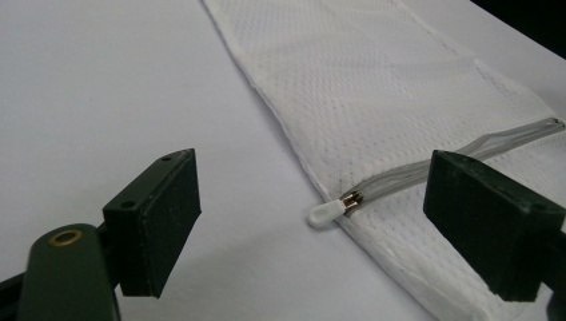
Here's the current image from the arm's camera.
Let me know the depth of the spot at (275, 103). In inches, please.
Around 8.4 inches

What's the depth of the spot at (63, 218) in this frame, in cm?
Around 13.5 centimetres

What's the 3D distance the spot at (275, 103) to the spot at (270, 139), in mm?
Around 36 millimetres

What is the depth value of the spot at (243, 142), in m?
Around 0.185 metres

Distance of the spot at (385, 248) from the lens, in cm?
Around 16.0 centimetres

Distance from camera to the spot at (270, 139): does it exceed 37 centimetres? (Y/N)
N

